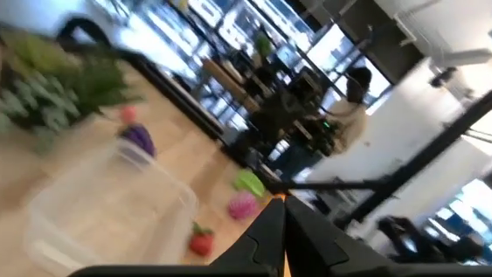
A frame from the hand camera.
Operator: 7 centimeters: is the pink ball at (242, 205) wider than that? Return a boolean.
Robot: false
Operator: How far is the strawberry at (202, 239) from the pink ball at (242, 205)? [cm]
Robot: roughly 15.1 centimeters
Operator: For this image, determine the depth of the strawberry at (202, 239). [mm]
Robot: roughly 360 millimeters
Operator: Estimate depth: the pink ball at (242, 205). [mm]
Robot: roughly 503 millimeters
